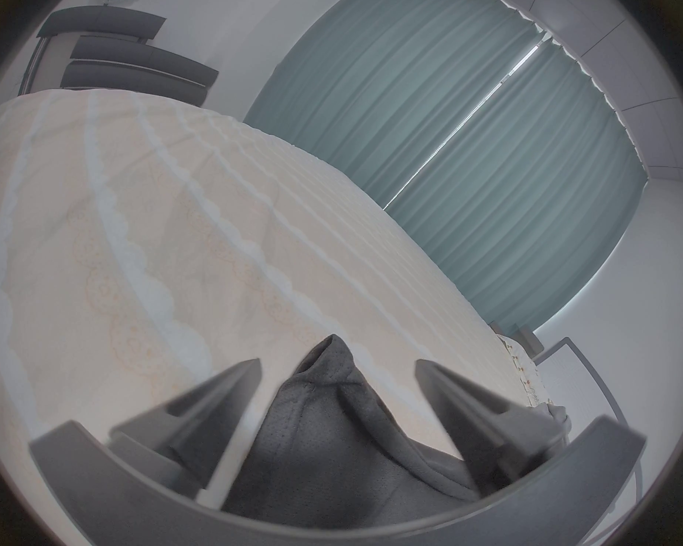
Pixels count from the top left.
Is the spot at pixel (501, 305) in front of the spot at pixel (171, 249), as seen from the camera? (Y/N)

N

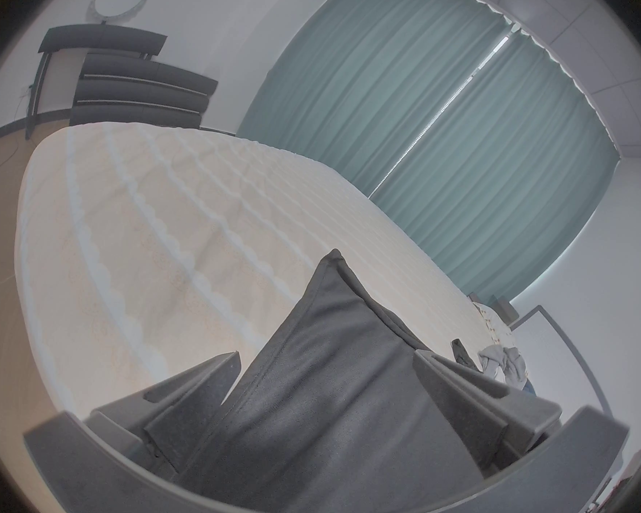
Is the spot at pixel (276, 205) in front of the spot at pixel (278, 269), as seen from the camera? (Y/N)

N

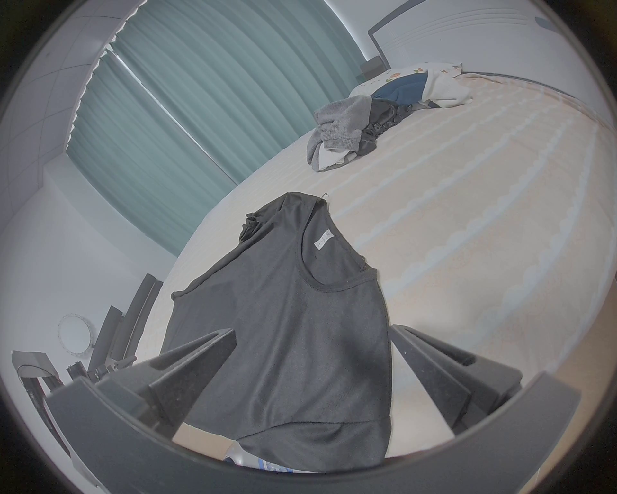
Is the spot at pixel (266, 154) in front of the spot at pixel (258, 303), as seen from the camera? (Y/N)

N

